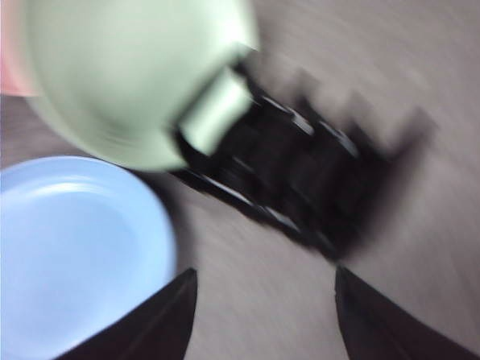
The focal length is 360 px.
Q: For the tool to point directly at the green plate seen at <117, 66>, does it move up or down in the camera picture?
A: For the fingers to point right at the green plate seen at <117, 66>, the wrist-cam view says move up.
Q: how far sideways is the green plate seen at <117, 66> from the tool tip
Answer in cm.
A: To line the gripper up with the green plate seen at <117, 66>, it needs to move 11.8 centimetres left.
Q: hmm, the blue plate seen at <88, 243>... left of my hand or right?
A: Measured against the claw, the blue plate seen at <88, 243> lies left.
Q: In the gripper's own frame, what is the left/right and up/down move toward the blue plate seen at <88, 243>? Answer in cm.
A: In the tool frame, pointing the fingers straight at the blue plate seen at <88, 243> calls for a shift of 14.5 centimetres left and 7.6 centimetres down.
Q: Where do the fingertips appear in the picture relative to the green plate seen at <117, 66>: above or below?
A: In the picture, the fingertips are below the green plate seen at <117, 66>.
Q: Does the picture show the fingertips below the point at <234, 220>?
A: Yes.
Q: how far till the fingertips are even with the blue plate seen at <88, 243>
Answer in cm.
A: Ignoring sideways offset, the blue plate seen at <88, 243> is ahead of the fingertips along the gripper's axis by 16.1 centimetres.
